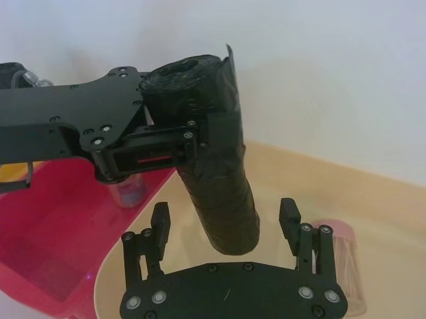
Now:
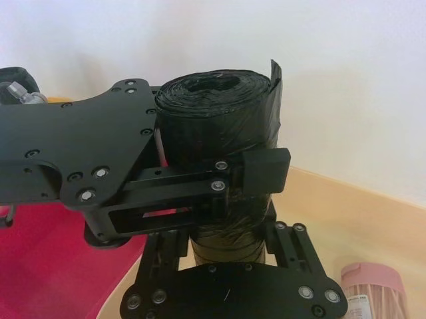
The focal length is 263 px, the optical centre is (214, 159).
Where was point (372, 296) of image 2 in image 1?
hidden
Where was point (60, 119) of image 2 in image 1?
[70, 94]
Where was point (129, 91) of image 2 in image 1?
[122, 75]
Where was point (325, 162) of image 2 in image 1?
[293, 139]
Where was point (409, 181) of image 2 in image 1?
[360, 151]
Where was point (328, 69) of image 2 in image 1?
[288, 57]
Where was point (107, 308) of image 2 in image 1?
[108, 259]
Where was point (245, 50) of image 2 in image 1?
[220, 42]
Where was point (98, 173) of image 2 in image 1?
[104, 129]
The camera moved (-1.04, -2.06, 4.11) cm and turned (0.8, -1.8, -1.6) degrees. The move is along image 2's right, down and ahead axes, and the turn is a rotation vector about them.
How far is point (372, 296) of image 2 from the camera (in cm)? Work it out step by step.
Same point in image 1: hidden, so can't triangulate
Estimated depth: about 21.6 cm
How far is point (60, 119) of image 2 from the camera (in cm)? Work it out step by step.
Same point in image 1: (70, 94)
Lens distortion: small
Without the rotation = (70, 94) rotated by (-0.8, 1.8, 1.6) degrees = (83, 95)
Disparity in y = 95 - 119 = -24 px
Pixels from centre = 95 - 159 = -64 px
Depth = (focal length * move down - pixels from centre * move ahead) / disparity = (263 * (-2.06) - (-64) * 4.11) / (-24) = (-541.78 - (-263.04)) / (-24) = -278.74 / (-24) = 11.6 cm
